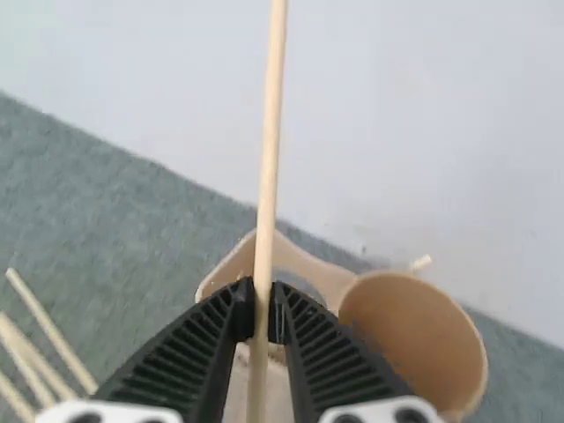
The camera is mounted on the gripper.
Prompt: Find how much deeper the surface at 15,258 is than the surface at 481,70 in this image.
(A) 75 mm
(B) 138 mm
Response: A

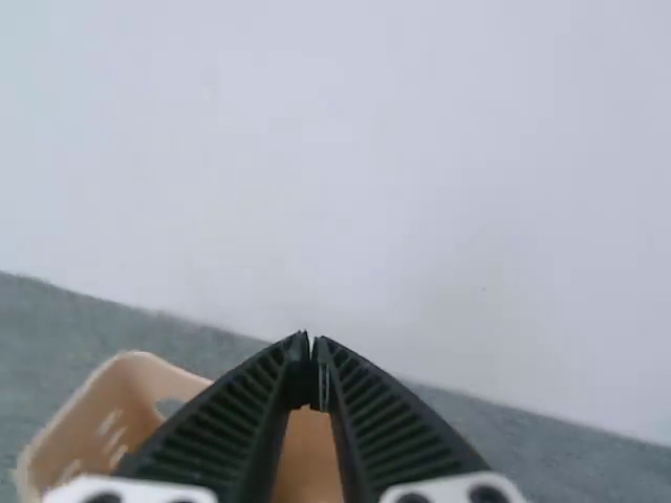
Prompt: Find how much deeper the surface at 21,371 is than the surface at 211,24 in this image.
(A) 246 mm
(B) 422 mm
(C) 144 mm
(D) 84 mm
Response: D

